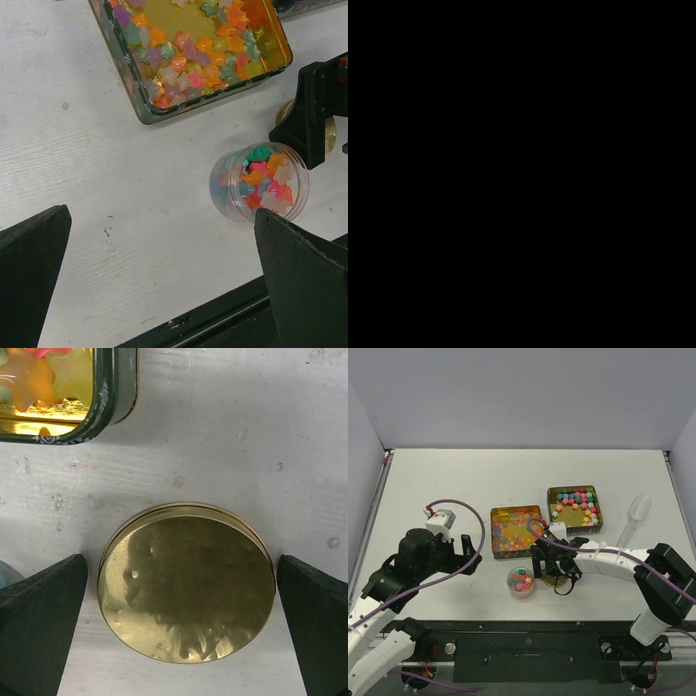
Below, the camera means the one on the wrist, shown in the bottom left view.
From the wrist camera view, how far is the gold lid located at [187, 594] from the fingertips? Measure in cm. I estimate 1.7 cm.
